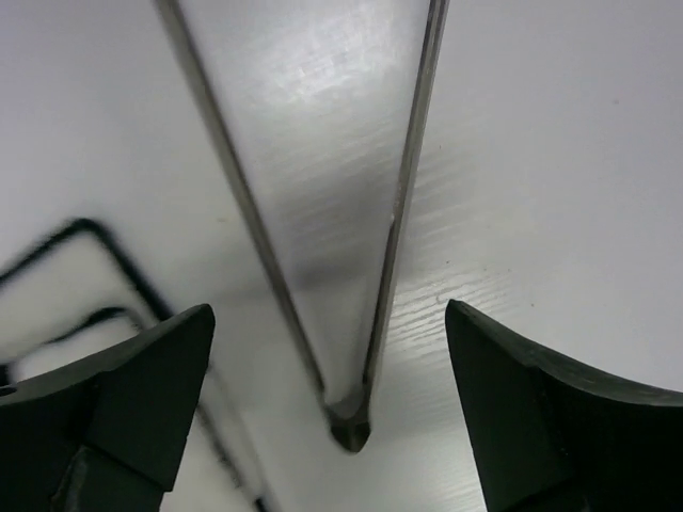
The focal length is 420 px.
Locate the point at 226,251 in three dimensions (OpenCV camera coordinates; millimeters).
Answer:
(-49, -3, 176)

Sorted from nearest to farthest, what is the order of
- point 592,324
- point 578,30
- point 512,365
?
point 512,365
point 578,30
point 592,324

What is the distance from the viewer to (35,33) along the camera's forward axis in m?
0.154

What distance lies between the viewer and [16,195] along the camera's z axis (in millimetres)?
169

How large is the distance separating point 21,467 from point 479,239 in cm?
16.1

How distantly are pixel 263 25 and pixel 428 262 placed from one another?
0.113 meters

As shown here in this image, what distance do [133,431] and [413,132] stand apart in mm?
136

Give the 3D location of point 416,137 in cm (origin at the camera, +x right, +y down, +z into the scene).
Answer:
(2.9, -4.8, 16.6)

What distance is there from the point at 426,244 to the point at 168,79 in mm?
120

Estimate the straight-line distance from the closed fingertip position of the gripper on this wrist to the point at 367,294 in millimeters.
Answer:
37

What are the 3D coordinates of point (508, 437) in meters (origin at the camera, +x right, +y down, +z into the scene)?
(0.038, 0.041, 0.096)

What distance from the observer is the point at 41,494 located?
0.067 m

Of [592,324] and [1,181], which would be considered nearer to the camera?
[1,181]

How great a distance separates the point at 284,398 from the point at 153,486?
9.4 centimetres

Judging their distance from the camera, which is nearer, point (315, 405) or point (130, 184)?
point (130, 184)

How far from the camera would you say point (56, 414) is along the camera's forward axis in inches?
2.72

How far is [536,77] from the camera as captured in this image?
161 mm

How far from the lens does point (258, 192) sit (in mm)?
170

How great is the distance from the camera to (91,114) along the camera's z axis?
16.1 cm

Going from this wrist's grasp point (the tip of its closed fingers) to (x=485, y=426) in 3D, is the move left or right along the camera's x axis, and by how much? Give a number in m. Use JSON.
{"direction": "right", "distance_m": 0.043}

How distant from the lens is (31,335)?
0.174m

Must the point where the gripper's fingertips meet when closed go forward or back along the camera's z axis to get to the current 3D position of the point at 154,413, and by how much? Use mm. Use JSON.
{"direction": "back", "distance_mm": 46}

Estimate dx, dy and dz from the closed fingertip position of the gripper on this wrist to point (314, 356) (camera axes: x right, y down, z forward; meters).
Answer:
(-0.008, 0.025, 0.040)

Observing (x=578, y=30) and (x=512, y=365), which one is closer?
(x=512, y=365)

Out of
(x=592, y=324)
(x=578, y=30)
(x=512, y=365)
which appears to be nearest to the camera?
(x=512, y=365)

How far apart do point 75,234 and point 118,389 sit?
108 millimetres

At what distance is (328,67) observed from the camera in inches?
6.25
